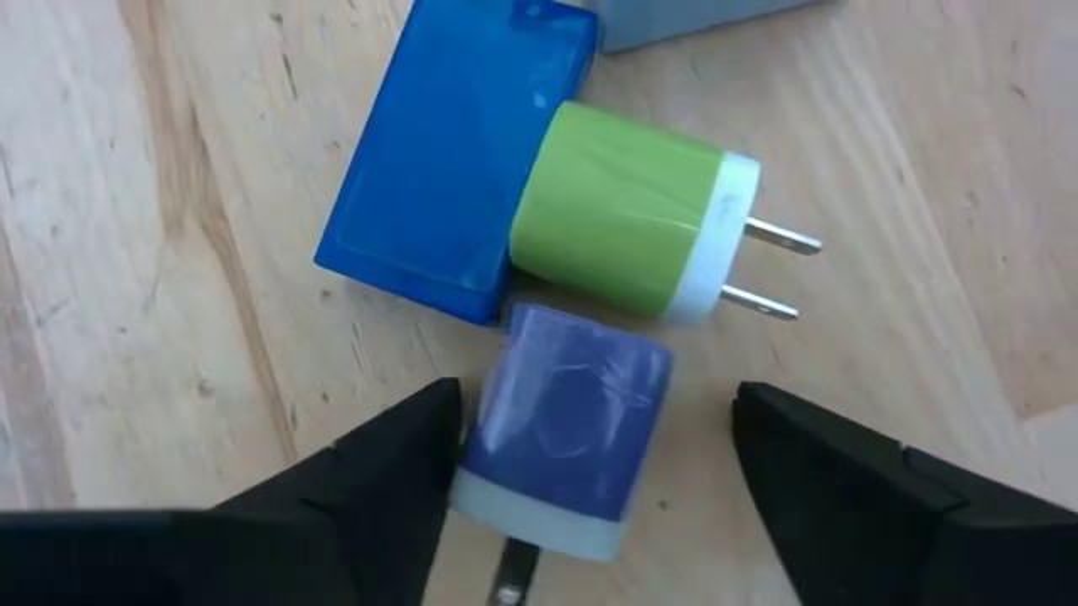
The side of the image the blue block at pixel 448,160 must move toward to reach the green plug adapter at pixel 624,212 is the right.
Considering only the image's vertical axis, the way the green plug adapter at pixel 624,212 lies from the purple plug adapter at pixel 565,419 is up.
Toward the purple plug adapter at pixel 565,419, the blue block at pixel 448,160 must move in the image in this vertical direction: down.
